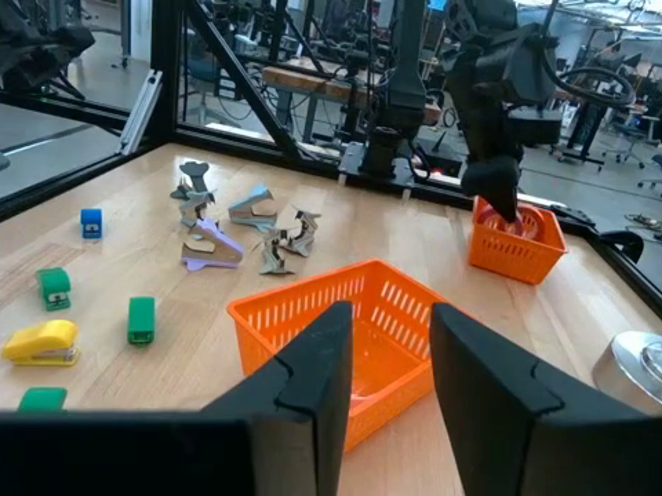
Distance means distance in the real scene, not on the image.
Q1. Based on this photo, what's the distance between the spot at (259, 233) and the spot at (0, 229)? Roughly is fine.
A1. 9 inches

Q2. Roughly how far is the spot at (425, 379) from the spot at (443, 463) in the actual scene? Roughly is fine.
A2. 2 inches

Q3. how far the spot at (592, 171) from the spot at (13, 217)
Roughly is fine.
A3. 172 inches

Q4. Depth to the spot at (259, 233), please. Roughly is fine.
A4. 20 inches

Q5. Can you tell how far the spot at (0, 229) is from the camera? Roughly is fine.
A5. 17 inches

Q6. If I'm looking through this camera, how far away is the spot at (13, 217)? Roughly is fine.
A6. 18 inches

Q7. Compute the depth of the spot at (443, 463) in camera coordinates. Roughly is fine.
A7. 11 inches

